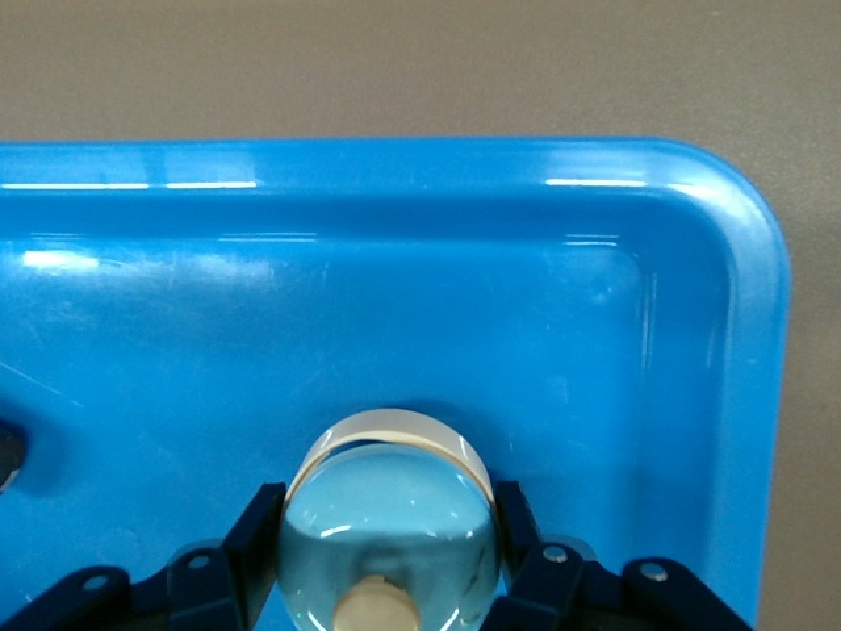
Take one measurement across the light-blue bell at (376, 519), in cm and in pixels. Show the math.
Real span ~ 5.4 cm
Edges: (281, 519), (497, 519)
Span in the image = 497 - 281 = 216 px
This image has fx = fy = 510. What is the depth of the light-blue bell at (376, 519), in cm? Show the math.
Depth = focal length * real span / span in the image = 510 * 5.4 / 216 = 12.8 cm
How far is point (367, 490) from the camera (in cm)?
12.0
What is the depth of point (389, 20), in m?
0.149
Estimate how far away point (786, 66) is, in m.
0.141
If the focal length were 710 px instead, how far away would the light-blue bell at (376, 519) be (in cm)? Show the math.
Depth = focal length * real span / span in the image = 710 * 5.4 / 216 = 17.8 cm
